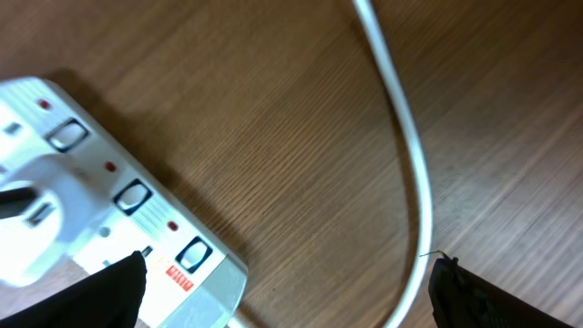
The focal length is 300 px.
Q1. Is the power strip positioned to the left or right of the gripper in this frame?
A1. left

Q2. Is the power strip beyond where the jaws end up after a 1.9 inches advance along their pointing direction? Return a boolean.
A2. true

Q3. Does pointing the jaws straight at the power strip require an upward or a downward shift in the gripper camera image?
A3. down

